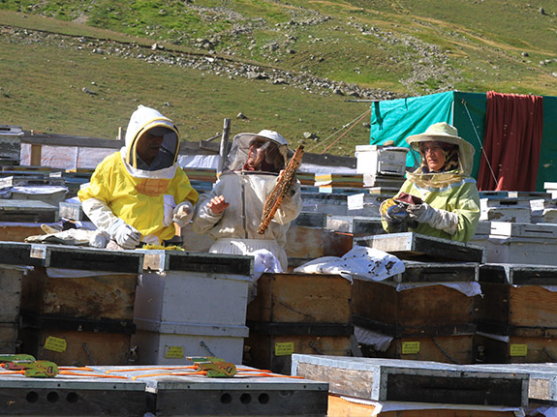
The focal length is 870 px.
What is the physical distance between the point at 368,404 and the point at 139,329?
1781 millimetres

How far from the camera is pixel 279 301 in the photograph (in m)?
5.62

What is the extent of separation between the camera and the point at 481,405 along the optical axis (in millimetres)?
4530

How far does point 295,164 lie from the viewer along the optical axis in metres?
5.99

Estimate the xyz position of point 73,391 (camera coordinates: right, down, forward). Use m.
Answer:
(-0.87, 0.77, 3.70)

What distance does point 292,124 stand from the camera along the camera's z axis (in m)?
43.2

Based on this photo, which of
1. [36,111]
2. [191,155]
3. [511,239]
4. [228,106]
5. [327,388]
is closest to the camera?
[327,388]

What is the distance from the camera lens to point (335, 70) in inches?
2415

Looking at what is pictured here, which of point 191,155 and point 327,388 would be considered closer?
point 327,388

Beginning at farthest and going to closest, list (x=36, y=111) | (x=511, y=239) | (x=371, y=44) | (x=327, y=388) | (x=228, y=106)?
(x=371, y=44), (x=228, y=106), (x=36, y=111), (x=511, y=239), (x=327, y=388)

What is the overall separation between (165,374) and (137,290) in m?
1.62

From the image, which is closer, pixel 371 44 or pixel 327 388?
pixel 327 388

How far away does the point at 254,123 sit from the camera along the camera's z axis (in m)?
42.3

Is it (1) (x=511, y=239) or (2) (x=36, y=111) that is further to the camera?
(2) (x=36, y=111)

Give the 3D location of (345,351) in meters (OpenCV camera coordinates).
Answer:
(0.44, 0.95, 5.79)

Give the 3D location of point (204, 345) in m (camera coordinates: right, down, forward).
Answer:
(-0.45, 0.84, 5.36)

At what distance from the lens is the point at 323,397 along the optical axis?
4216 millimetres

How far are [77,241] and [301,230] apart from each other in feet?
6.64

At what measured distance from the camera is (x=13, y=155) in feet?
41.2

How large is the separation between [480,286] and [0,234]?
394 cm

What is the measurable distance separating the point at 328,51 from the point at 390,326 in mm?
59604

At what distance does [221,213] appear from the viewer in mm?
6379

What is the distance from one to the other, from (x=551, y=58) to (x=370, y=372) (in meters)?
79.3
